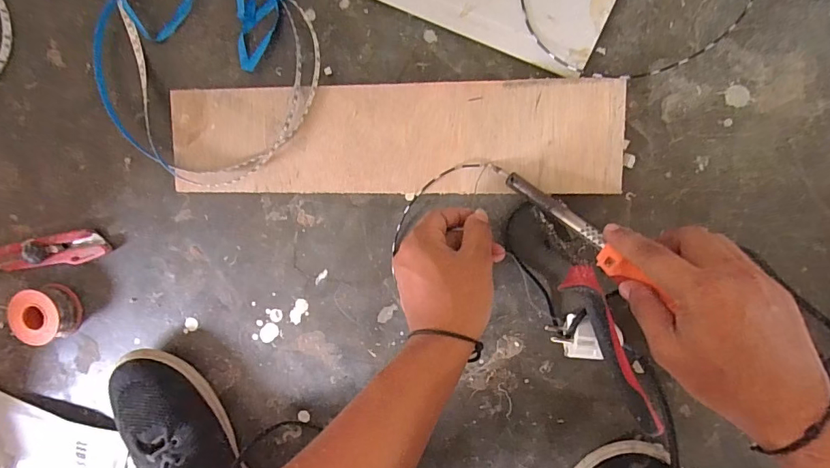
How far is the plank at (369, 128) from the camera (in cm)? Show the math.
Opposite edges: (171, 136), (624, 136)
Real size ≈ 40.1 cm
Size in pixels = 624 - 171 = 453 px
Focal length ≈ 450 px
Depth = focal length · real size / size in pixels = 450 · 40.1 / 453 = 39.8 cm
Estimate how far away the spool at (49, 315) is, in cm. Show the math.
Opposite edges: (5, 315), (83, 315)
Real size ≈ 8.0 cm
Size in pixels = 83 - 5 = 78 px
Depth = focal length · real size / size in pixels = 450 · 8.0 / 78 = 46.2 cm
